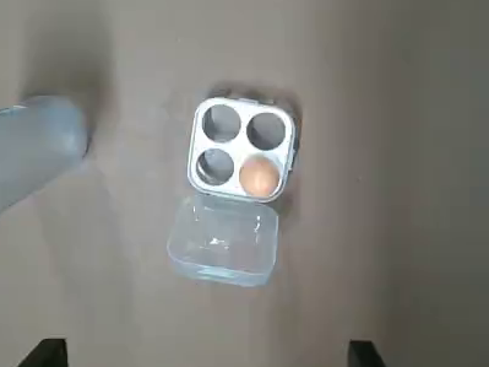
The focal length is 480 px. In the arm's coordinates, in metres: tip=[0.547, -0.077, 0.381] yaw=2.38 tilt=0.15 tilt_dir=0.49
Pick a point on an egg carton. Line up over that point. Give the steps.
Egg carton: at (235, 130)
Spot straight below the gripper: (250, 151)
Offset right in the image ≈ -0.016 m
Offset up in the image ≈ 0.019 m
Image right, in the arm's axes = (cos(yaw), sin(yaw)) = (cos(2.38), sin(2.38)) = (-0.724, 0.690)
Image up, in the arm's axes = (-sin(yaw), cos(yaw)) = (-0.690, -0.724)
Move = offset right × image right + offset up × image up = -0.016 × (-0.724, 0.690) + 0.019 × (-0.690, -0.724) = (-0.002, -0.025) m
Target = tip + move = (0.547, -0.077) + (-0.002, -0.025) = (0.545, -0.102) m
Length of the move = √((-0.002)² + (-0.025)²) = 0.025 m
Lined up before moving (within 0.02 m)? 0.025 ≥ 0.02, so no
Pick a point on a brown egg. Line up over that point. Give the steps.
Brown egg: at (260, 177)
Spot straight below the gripper: (250, 151)
Offset right in the image ≈ 0.011 m
Offset up in the image ≈ -0.022 m
Image right, in the arm's axes = (cos(yaw), sin(yaw)) = (cos(2.38), sin(2.38)) = (-0.724, 0.690)
Image up, in the arm's axes = (-sin(yaw), cos(yaw)) = (-0.690, -0.724)
Move = offset right × image right + offset up × image up = 0.011 × (-0.724, 0.690) + (-0.022) × (-0.690, -0.724) = (0.007, 0.024) m
Target = tip + move = (0.547, -0.077) + (0.007, 0.024) = (0.554, -0.053) m
Length of the move = √(0.007² + 0.024²) = 0.025 m
Lined up before moving (within 0.02 m)? 0.025 ≥ 0.02, so no
